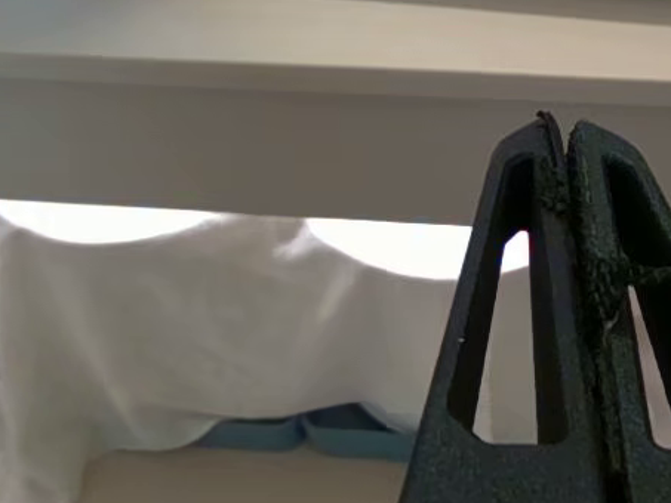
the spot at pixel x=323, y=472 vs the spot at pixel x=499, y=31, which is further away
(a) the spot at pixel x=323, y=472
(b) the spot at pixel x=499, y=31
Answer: a
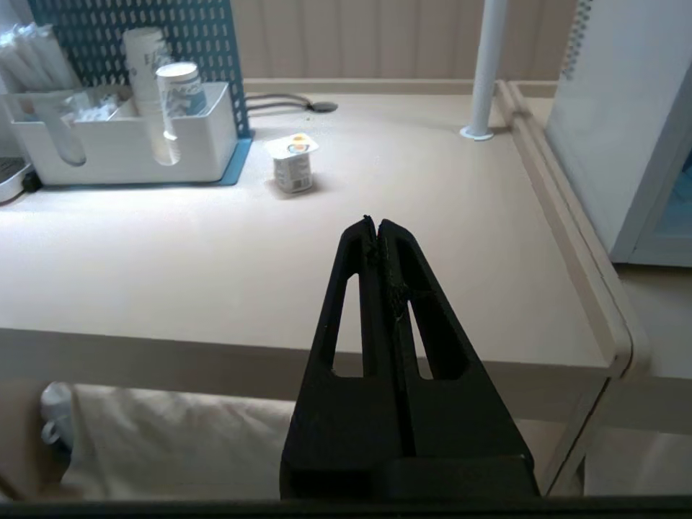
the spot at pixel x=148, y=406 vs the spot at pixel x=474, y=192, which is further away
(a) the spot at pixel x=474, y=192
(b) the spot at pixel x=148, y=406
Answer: b
